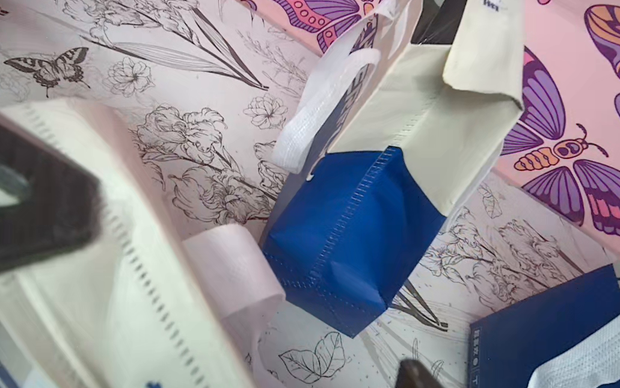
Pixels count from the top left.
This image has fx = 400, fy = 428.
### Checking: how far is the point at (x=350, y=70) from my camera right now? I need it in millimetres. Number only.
261

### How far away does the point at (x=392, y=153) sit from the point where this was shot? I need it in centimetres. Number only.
28.1

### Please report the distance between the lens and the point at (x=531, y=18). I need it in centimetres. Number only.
54.1

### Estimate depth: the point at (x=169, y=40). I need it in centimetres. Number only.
52.1

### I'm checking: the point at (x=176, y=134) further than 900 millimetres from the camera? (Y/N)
N

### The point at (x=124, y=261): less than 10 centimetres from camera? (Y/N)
Y

